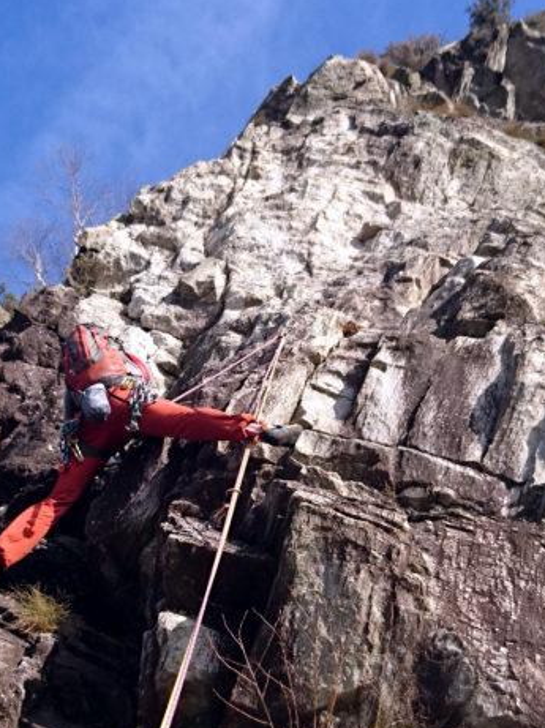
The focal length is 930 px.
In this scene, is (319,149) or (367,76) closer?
(319,149)

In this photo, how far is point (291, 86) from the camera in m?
19.5

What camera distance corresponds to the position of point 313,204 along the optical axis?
46.9ft

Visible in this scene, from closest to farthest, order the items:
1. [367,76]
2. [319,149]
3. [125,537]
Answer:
1. [125,537]
2. [319,149]
3. [367,76]

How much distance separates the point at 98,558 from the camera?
7921 millimetres

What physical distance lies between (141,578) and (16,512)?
2.05 metres

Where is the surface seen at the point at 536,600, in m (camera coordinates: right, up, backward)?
(1.76, -1.59, -6.17)

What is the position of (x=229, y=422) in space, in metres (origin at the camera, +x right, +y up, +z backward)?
(-0.35, -0.49, -7.56)

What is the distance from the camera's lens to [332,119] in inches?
693

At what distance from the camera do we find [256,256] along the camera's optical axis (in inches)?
508

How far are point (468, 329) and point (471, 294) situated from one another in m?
0.65

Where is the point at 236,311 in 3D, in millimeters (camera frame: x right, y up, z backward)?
(-447, 606, -11230)

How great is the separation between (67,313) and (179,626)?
734cm

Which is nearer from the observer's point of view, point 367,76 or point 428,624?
point 428,624

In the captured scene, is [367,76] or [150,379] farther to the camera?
[367,76]

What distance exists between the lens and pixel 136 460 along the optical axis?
844cm

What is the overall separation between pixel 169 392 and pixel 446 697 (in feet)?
18.8

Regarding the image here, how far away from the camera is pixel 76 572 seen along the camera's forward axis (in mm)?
8055

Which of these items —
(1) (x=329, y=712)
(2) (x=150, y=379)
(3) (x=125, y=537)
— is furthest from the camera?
(2) (x=150, y=379)

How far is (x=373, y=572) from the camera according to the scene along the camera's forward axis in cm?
601

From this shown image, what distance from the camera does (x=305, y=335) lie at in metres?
9.20

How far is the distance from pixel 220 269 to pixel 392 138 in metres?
5.24

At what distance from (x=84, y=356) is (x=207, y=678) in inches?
158
